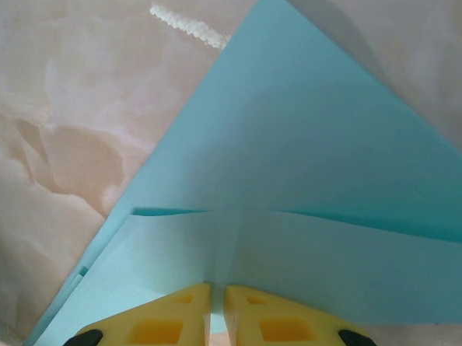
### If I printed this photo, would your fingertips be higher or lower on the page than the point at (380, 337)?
higher

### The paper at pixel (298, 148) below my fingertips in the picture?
no

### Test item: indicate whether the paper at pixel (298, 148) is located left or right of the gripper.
right

